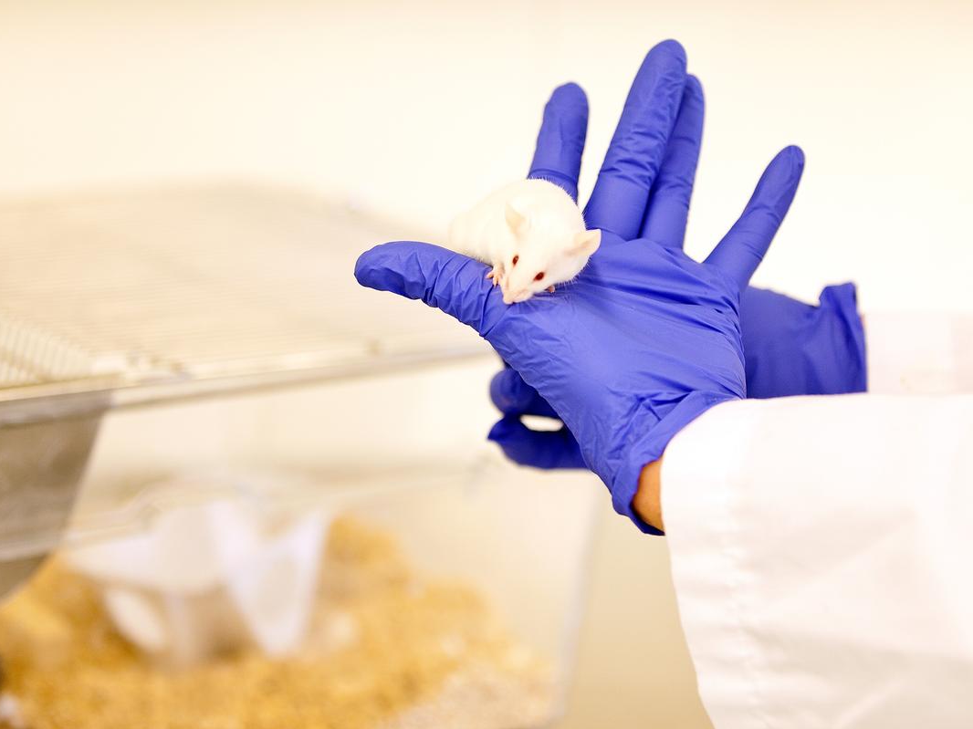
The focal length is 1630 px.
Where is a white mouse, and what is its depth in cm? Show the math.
Position in the image: (526, 237)
Edges: (448, 230), (600, 244)
Apparent span = √((600 - 448)² + (244 - 230)²) = 153 px
Real span ≈ 5.9 cm
Distance from the camera = focal length × real span / apparent span = 1630 × 5.9 / 153 = 62.9 cm
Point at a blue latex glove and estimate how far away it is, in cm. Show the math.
Position in the image: (622, 295)
Edges: (553, 410), (695, 84)
Apparent span = √((695 - 553)² + (410 - 84)²) = 356 px
Real span ≈ 14.3 cm
Distance from the camera = focal length × real span / apparent span = 1630 × 14.3 / 356 = 65.5 cm
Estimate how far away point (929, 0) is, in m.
0.837
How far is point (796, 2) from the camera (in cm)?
87.9
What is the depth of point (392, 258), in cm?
66.9
